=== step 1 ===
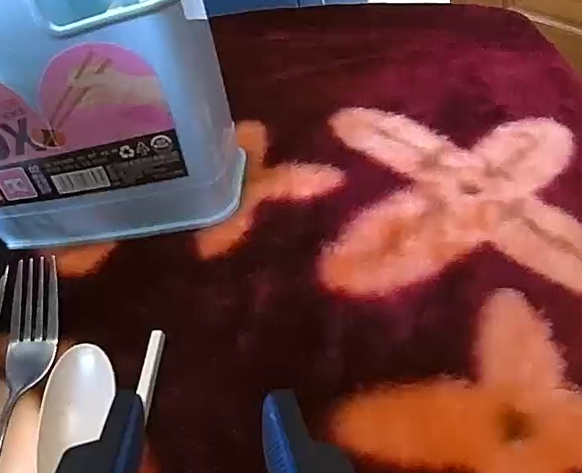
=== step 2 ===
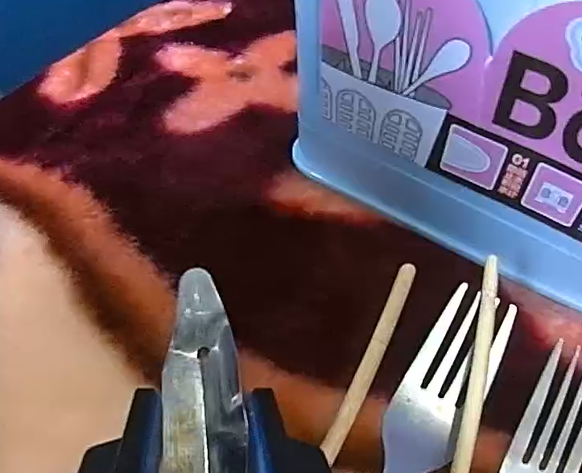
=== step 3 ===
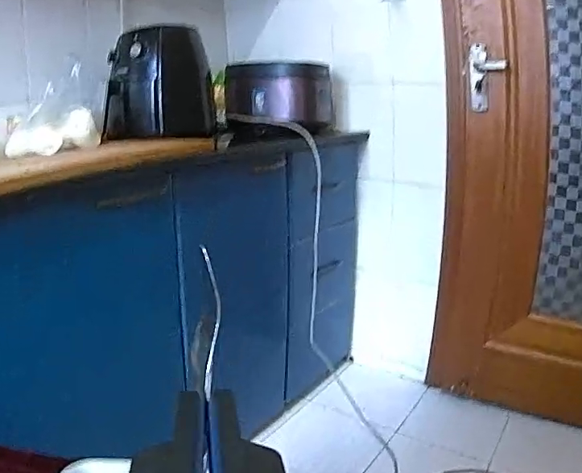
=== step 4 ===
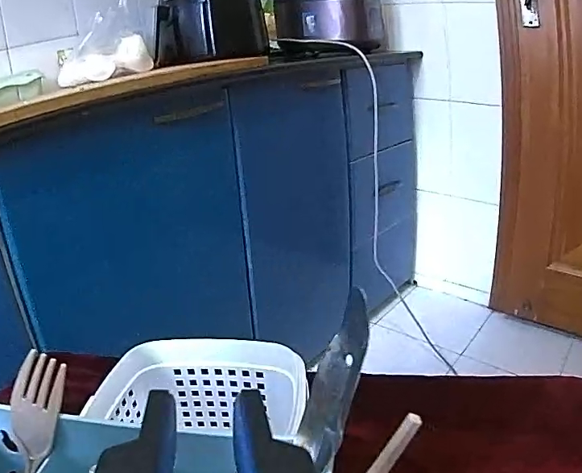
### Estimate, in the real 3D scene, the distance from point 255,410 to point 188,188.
79 centimetres.

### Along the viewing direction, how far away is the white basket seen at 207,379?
34 centimetres.

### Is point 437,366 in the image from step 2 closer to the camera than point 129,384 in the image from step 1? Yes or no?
Yes.

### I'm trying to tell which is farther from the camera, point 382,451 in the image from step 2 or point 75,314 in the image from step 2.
Point 75,314 in the image from step 2.

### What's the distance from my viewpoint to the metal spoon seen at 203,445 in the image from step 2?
11 centimetres.

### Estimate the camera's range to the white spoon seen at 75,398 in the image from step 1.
14 centimetres.

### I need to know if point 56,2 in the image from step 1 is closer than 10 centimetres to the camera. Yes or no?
No.

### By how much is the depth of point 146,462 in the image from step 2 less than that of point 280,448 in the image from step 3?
117 centimetres.

